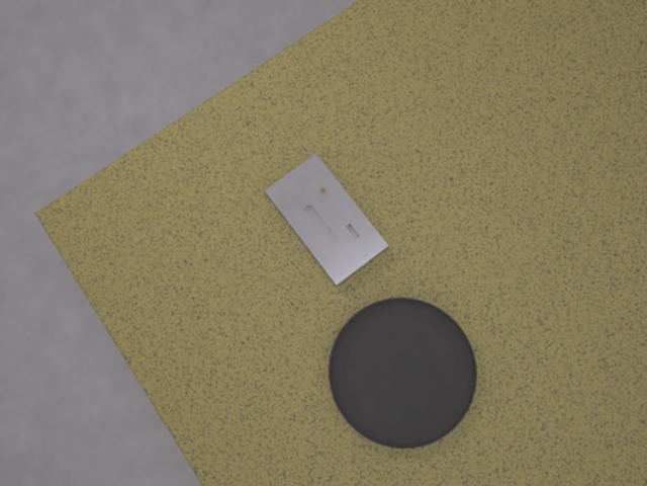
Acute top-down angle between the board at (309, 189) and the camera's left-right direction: 53°
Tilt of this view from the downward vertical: 10°
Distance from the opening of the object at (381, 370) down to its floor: 0.008 metres
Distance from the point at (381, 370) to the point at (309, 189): 0.206 metres
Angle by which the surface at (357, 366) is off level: 0°
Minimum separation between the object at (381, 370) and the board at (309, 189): 0.035 metres
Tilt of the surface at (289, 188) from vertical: 90°
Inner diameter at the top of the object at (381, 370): 0.149 metres
